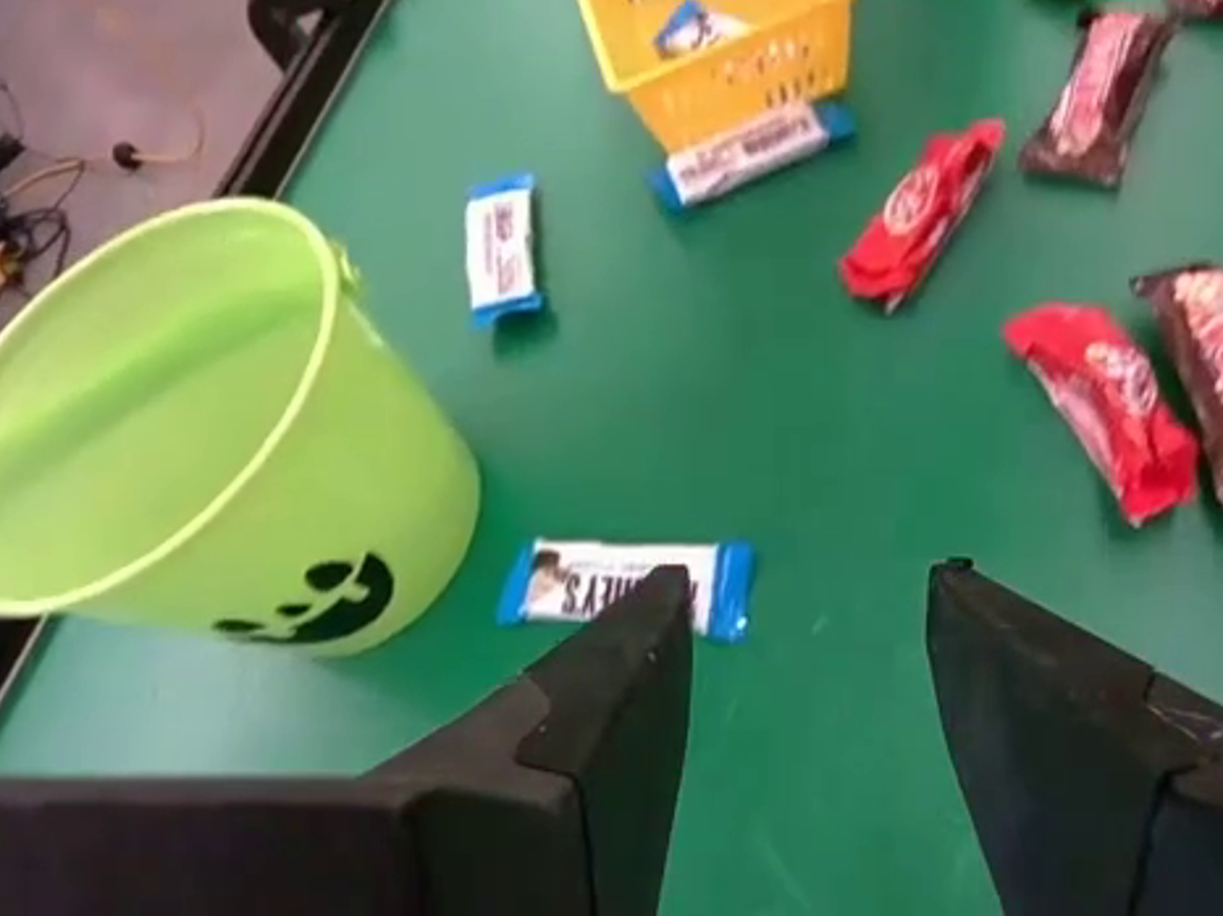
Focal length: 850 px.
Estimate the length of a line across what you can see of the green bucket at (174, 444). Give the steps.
Actual size: about 14.1 cm
Edges: (179, 624), (228, 199)
Apparent size = sqrt((228 - 179)^2 + (624 - 199)^2) = 428 px
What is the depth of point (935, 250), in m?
0.336
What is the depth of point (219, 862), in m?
0.036
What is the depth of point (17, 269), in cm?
223.0
